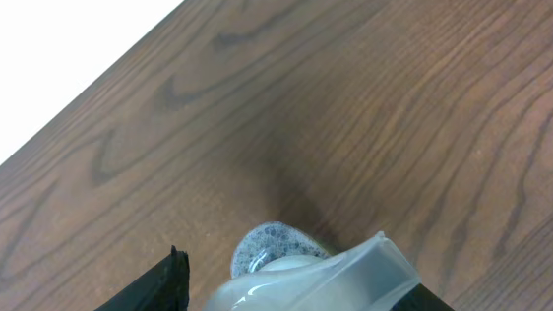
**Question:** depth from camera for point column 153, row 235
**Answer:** Point column 153, row 235 appears at a camera distance of 264 millimeters.

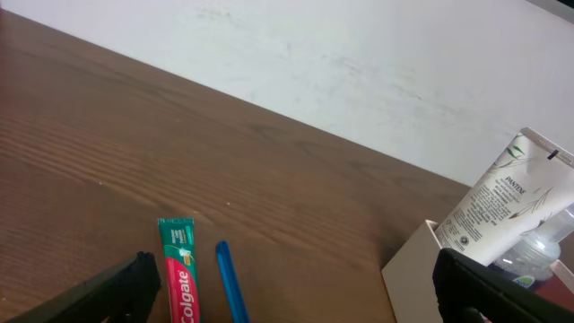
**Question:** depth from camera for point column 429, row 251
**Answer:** Point column 429, row 251 appears at a camera distance of 279 millimeters.

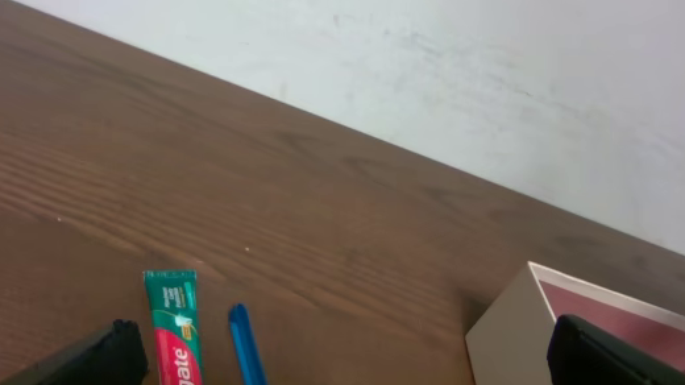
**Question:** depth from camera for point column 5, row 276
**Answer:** Point column 5, row 276 appears at a camera distance of 255 millimeters.

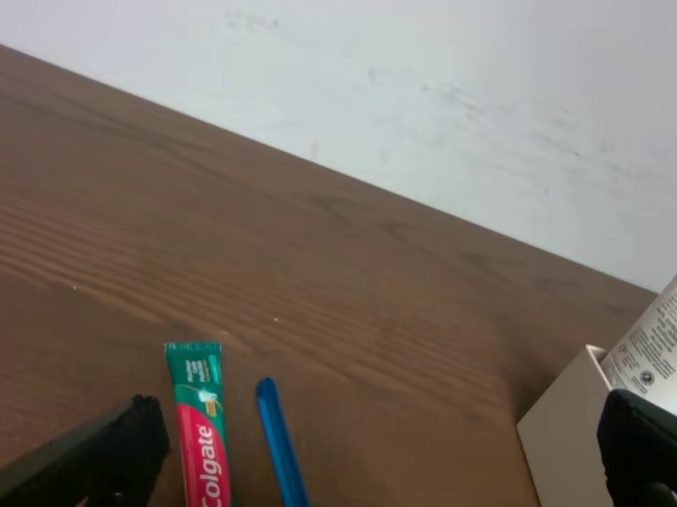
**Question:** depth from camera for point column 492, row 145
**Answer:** Point column 492, row 145 appears at a camera distance of 564 millimeters.

